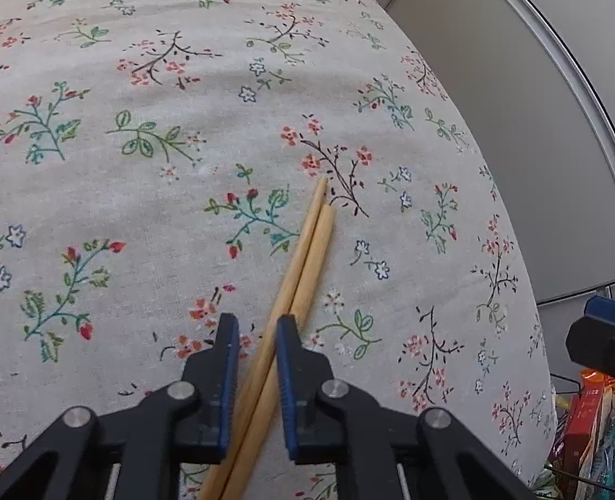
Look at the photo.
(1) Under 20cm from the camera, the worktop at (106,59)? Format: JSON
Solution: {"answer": true}
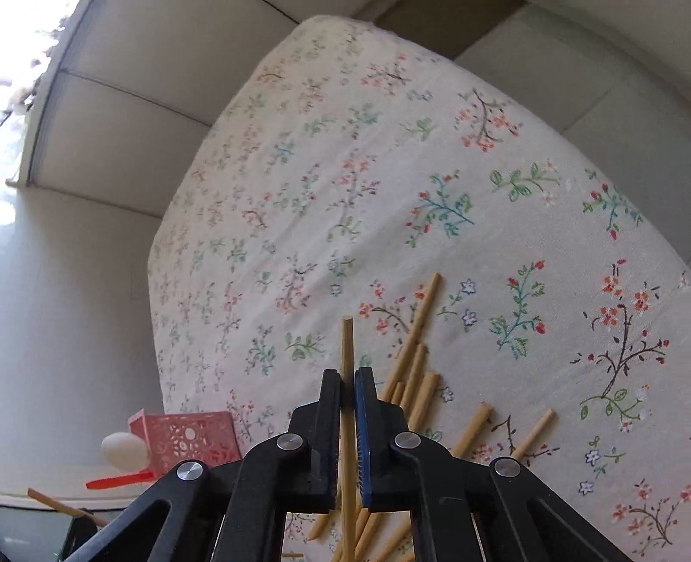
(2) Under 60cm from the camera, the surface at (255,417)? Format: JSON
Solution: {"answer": true}
